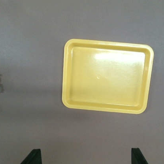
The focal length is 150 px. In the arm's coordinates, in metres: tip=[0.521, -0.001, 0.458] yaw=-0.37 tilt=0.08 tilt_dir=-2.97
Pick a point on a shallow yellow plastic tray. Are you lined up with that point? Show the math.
Shallow yellow plastic tray: pixel (103, 107)
Going straight down, the gripper lands at: (100, 92)
Gap right in the picture ≈ 0.013 m
Gap up in the picture ≈ -0.056 m
Picture right, in the arm's axes = (cos(yaw), sin(yaw)) = (cos(-0.37), sin(-0.37)) = (0.932, -0.362)
Picture up, in the arm's axes = (-sin(yaw), cos(yaw)) = (0.362, 0.932)
Move = gap right × picture right + gap up × picture up = 0.013 × (0.932, -0.362) + (-0.056) × (0.362, 0.932) = (-0.008, -0.057) m
Target = tip + move = (0.521, -0.001) + (-0.008, -0.057) = (0.513, -0.058) m
Length of the move = √((-0.008)² + (-0.057)²) = 0.058 m
Lined up (within 0.02 m)? 0.058 ≥ 0.02, so no
